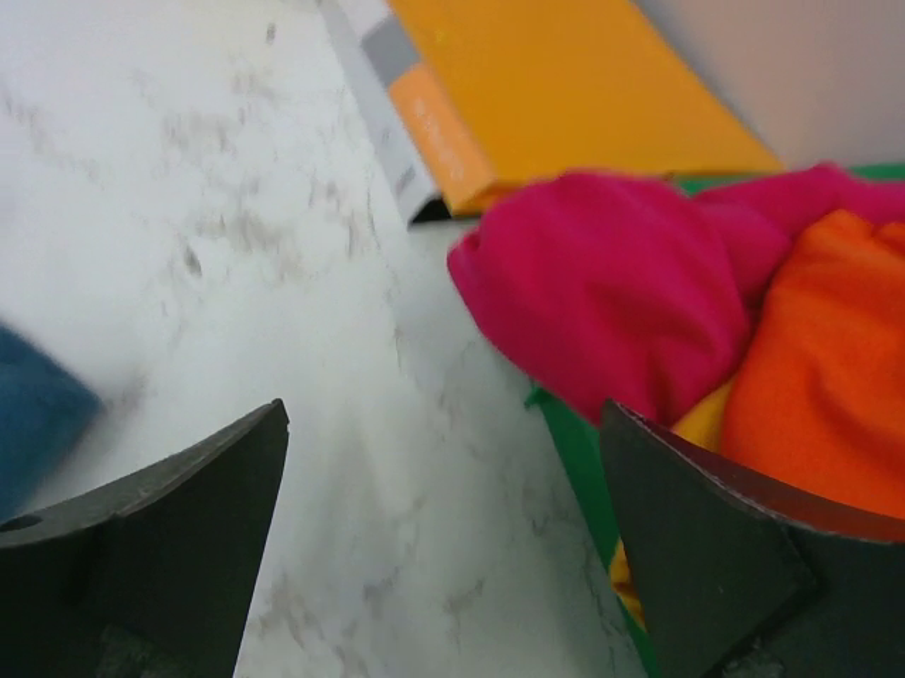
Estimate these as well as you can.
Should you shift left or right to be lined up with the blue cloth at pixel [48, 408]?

left

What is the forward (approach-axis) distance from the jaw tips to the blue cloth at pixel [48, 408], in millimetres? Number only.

9

